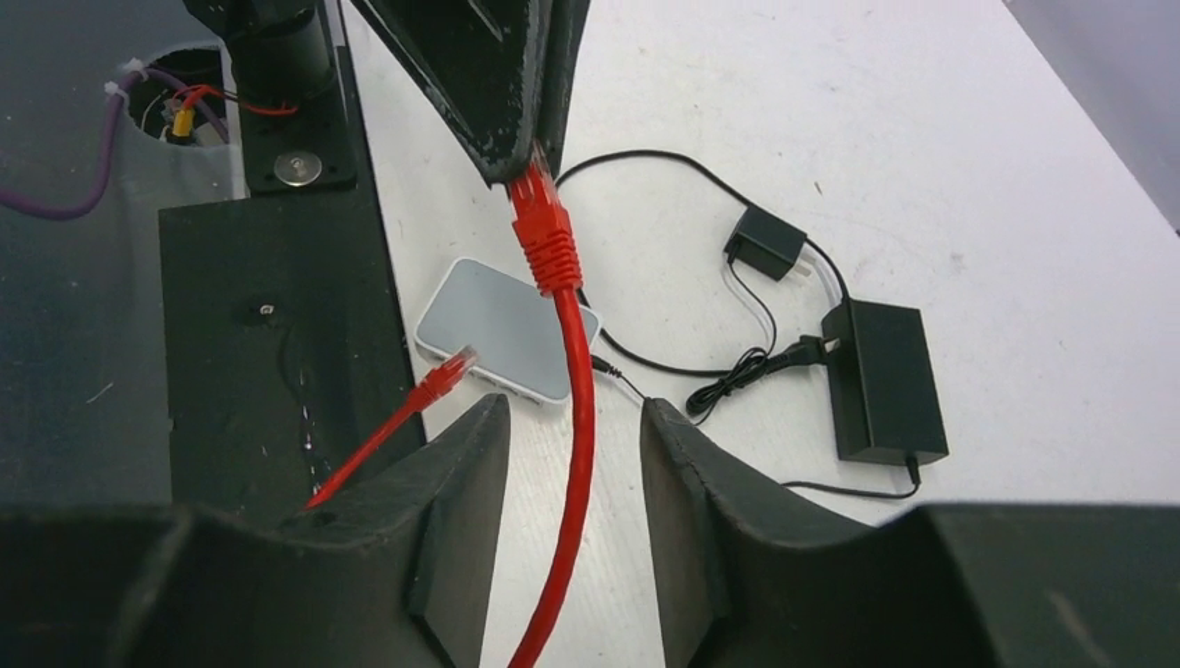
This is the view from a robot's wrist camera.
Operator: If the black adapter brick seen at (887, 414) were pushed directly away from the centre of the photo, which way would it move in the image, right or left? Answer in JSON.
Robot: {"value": "right"}
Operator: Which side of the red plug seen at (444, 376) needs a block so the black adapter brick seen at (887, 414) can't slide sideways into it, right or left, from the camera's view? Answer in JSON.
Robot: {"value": "right"}
